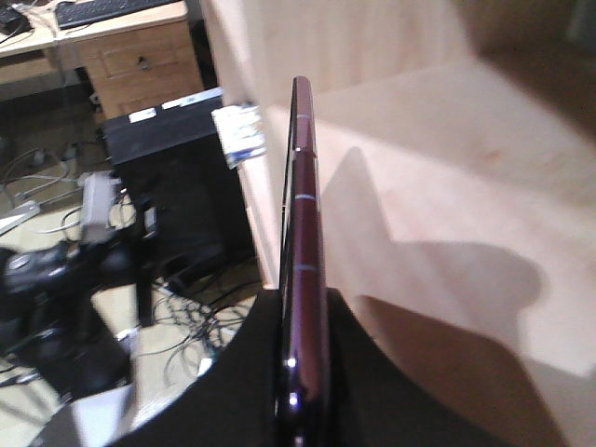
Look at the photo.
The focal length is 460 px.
- I want to know how far point (86, 14) is from the camera. Give it in centimetres. A rough figure will do.
- 165 centimetres
- what depth is point (442, 401) at
Give it in centimetres. A rough figure will do.
- 21 centimetres
- Along the viewing direction, how far away is point (58, 128) (centimetres)? A rough figure will do.
- 249 centimetres
- Can you tell how far point (443, 116) is from the camera (centimetres)? A rough figure will do.
- 37 centimetres
- What depth does the camera see point (216, 182) at (centimetres)? A rough figure will do.
- 140 centimetres
- Distance of point (321, 350) from the lens (centimetres)? A rough figure will do.
- 9 centimetres
- If you stretched a string from point (58, 128) straight to point (126, 416), how long would it be (centimetres)? A rough figure will do.
- 230 centimetres
- What is the distance between the camera and point (126, 416) (centimetres)? A rough figure will do.
- 58 centimetres
